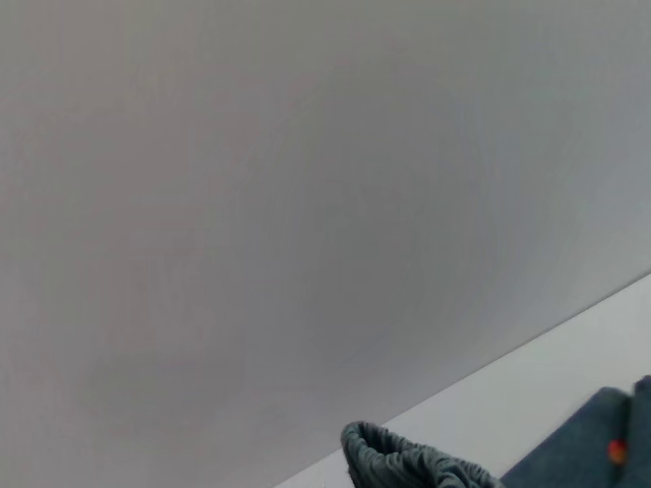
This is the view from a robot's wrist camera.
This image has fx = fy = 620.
Q: Estimate depth: the point at (646, 330). (in centimetres) Tell me briefly.
A: Roughly 62 centimeters from the viewpoint.
Q: Give the range difference of the point at (62, 411) relative to the point at (86, 94). (in centimetres) Tell me briefly.
A: Estimated 7 centimeters.
Q: Need depth of the point at (375, 171) from the camera. (in centimetres) Tell me briefly.
A: I'd say 42 centimeters.
Q: Which is farther out, the point at (214, 292) or the point at (295, 34)? Tell me briefly.
A: It would be the point at (214, 292).
Q: Let me check the distance from the point at (646, 330) to the point at (86, 94). (in centimetres) Tell me briefly.
A: Best guess: 56 centimeters.
